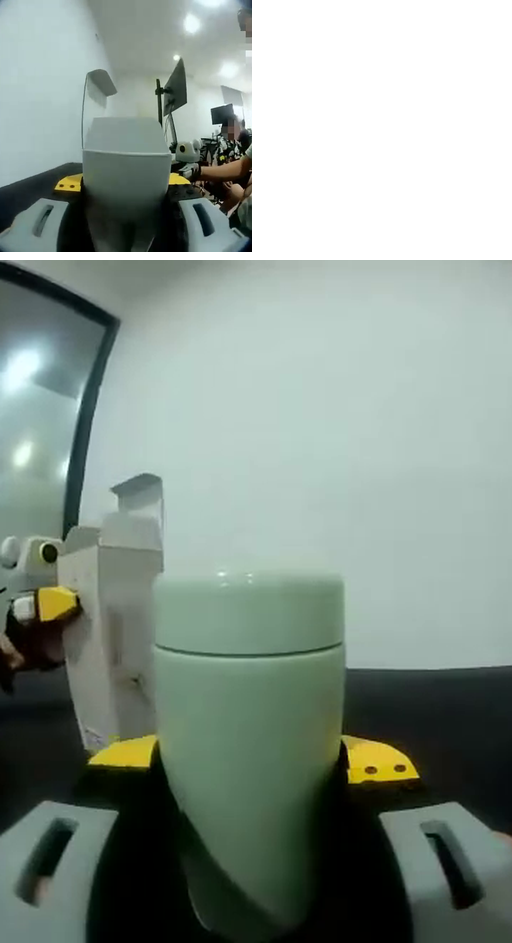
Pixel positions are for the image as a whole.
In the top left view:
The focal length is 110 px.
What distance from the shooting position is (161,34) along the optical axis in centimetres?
124.7

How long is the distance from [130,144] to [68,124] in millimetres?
752

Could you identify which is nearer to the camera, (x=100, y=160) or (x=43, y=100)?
(x=100, y=160)

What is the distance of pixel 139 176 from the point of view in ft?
0.25

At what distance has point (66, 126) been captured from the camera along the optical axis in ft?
2.25

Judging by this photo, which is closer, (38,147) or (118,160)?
(118,160)

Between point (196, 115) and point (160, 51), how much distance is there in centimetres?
174.3

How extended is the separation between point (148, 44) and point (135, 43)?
232mm

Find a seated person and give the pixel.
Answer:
[229,149]

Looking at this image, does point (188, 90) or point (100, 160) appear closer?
point (100, 160)

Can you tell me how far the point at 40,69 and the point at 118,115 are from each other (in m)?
2.00

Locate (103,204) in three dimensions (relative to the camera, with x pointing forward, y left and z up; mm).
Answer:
(78, 19, -69)

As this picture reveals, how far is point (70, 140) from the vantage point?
2.417 ft

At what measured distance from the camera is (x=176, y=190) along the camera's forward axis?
7.1 cm

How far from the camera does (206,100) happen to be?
7.803 feet

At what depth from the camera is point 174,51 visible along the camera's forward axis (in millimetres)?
1597

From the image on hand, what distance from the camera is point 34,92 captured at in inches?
14.81

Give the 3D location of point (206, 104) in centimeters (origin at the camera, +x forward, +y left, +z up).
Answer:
(237.4, -218.1, 56.7)
